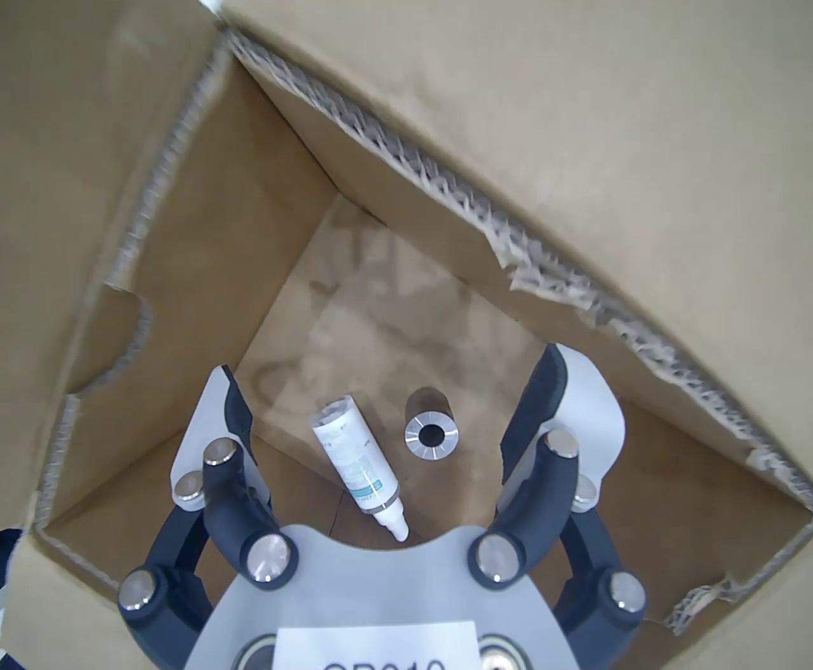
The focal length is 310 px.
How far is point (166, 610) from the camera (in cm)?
6.9
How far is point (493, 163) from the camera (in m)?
0.089
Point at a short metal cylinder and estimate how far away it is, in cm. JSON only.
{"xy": [430, 433], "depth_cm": 23.6}
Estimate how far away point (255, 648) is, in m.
0.063
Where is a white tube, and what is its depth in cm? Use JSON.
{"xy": [340, 426], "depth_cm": 23.8}
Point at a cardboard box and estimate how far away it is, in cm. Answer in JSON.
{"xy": [255, 194], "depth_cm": 14.5}
